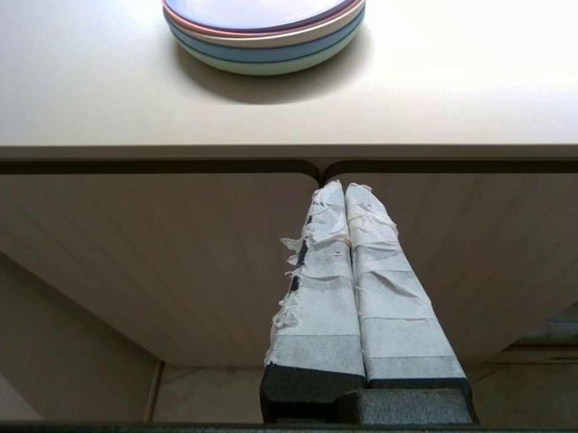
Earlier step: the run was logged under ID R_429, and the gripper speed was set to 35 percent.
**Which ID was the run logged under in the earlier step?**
The run was logged under ID R_429.

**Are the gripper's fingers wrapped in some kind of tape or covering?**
Yes, the fingers are wrapped in a pale, frayed covering.

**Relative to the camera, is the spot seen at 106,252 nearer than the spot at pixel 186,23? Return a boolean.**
false

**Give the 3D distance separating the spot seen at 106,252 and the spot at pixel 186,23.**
approx 268 millimetres

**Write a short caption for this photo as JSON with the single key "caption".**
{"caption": "A robot gripper pointing toward a white surface with a stack of colourful dishes on it"}

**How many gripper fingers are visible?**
Two fingers.

